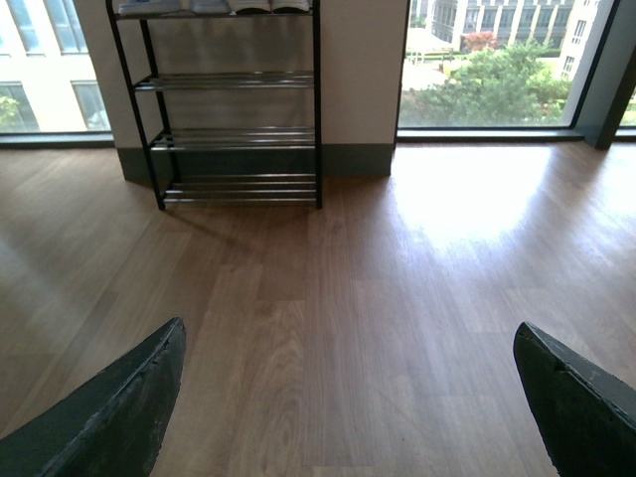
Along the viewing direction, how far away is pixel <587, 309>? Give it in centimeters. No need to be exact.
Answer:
Around 84 cm.
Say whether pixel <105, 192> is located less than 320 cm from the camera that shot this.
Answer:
Yes.
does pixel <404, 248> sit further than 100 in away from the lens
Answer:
No.
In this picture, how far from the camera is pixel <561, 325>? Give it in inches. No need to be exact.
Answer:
Around 31 in.
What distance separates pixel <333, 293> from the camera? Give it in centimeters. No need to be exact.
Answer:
Around 89 cm.
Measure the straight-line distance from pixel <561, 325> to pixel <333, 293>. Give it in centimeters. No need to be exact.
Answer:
Around 47 cm.
